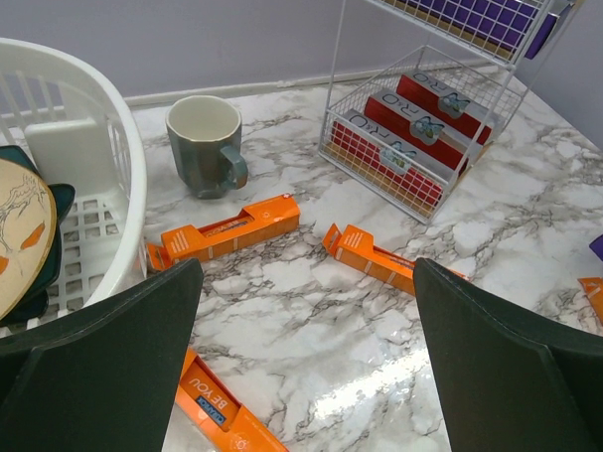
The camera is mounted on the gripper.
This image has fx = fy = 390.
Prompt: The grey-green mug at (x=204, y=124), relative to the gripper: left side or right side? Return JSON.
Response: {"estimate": "left"}

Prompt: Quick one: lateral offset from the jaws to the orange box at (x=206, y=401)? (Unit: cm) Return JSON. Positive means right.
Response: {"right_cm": -9}

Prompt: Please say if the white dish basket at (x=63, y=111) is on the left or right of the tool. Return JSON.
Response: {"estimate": "left"}

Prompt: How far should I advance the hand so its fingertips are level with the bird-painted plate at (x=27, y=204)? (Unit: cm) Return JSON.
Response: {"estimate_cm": 17}

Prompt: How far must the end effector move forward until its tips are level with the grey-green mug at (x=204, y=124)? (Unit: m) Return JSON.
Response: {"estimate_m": 0.31}

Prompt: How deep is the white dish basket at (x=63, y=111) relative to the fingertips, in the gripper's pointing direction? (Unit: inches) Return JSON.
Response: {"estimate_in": 12}

